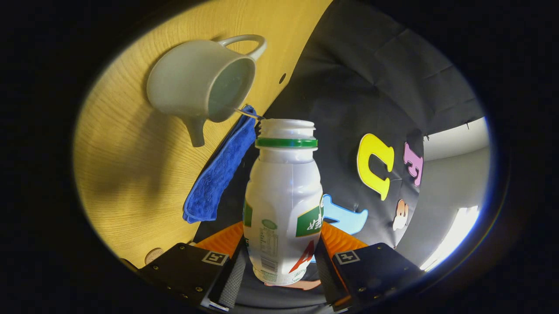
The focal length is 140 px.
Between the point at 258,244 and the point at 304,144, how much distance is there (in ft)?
0.291

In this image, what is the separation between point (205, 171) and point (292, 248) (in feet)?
0.858

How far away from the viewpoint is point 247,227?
90 millimetres

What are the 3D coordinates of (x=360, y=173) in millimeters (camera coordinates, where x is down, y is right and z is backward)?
(69, 350, -539)

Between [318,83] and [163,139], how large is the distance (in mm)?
700

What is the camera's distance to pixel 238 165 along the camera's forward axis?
0.466 meters

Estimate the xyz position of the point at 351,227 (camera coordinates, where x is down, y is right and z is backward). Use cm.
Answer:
(33.5, 30.7, -47.9)

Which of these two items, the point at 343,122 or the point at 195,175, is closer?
the point at 195,175

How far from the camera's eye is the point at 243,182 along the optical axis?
479 millimetres

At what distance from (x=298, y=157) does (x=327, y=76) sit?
0.741 metres

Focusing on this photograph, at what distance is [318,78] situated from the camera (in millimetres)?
579

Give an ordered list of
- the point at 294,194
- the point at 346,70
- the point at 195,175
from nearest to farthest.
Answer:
1. the point at 294,194
2. the point at 195,175
3. the point at 346,70

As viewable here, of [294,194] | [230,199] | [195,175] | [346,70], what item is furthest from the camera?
[346,70]

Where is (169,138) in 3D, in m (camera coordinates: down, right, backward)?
(-0.033, -0.149, -0.139)

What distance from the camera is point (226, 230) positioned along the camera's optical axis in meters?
0.105

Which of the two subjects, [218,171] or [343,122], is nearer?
[218,171]

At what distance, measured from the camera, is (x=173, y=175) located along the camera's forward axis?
18.4cm

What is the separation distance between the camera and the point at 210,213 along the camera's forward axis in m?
0.336

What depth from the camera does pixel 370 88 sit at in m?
0.589

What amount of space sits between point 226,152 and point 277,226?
26.7 cm

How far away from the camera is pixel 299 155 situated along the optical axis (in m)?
0.081

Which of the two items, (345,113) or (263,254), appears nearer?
(263,254)

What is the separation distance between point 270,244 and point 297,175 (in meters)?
0.059
